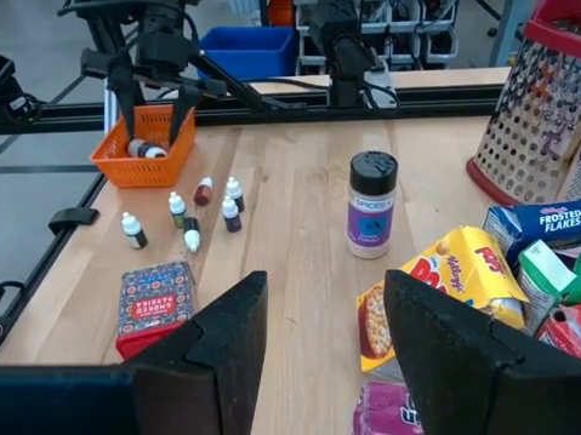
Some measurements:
Is pixel x=326, y=166 nearer the camera than pixel x=438, y=360, or is it the reverse? Answer: pixel x=438, y=360
Checking: how far is pixel x=353, y=318 from pixel x=11, y=351 (centimeters)? Leave out the unit. Answer: 33.4
what is distance of pixel x=306, y=219 to the camera
(in centimeters) Leave out the unit. Answer: 48.4
Compare the depth of pixel x=11, y=351 and pixel x=199, y=184; which is closer to the camera? Answer: pixel x=11, y=351
What's the distance from my viewpoint to pixel x=353, y=318 (centimeters)? Leave out the unit. Answer: 37.8
